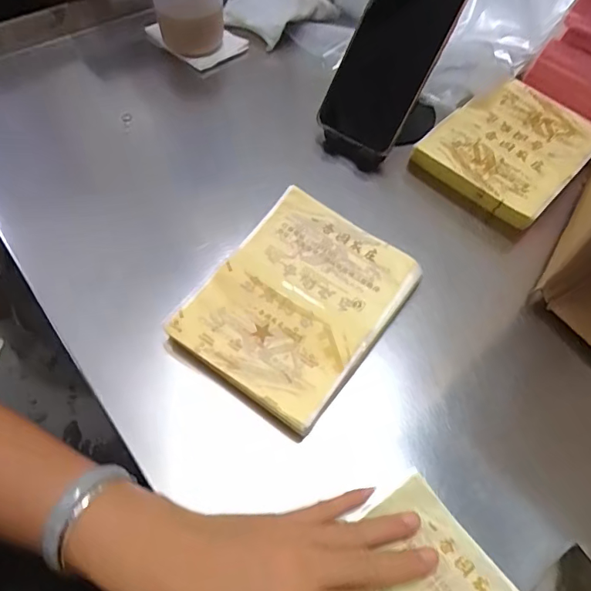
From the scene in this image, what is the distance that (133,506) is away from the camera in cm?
26.3

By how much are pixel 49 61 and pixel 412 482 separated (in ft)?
1.817

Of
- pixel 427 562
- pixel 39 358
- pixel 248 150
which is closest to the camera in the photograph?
pixel 427 562

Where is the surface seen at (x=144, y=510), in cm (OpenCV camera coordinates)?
(-8.3, 11.8, 26.2)

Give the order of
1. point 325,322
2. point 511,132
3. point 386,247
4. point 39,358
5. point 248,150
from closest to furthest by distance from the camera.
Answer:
point 325,322
point 386,247
point 511,132
point 248,150
point 39,358

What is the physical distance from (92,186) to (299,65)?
43.0 cm

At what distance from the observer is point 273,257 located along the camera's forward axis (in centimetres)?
37.7

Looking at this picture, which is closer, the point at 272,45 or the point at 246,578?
the point at 246,578

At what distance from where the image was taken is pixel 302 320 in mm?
348

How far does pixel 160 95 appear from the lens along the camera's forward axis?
1.995 feet

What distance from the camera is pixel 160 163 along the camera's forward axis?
0.736 meters

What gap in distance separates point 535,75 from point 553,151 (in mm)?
103

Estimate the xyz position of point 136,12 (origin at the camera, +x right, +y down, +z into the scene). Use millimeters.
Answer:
(-184, -326, 572)

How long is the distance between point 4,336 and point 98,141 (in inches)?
26.98

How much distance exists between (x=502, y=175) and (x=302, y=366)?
10.21 inches

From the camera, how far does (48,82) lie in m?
0.571

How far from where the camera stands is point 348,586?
0.248 metres

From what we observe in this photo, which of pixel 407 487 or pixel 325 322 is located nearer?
pixel 407 487

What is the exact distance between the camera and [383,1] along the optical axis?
43.2cm

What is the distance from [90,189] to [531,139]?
0.676 metres

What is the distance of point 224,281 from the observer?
0.362 m

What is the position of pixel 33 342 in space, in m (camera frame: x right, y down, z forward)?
(-0.619, 0.113, 1.144)

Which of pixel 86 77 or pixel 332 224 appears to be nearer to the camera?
pixel 332 224
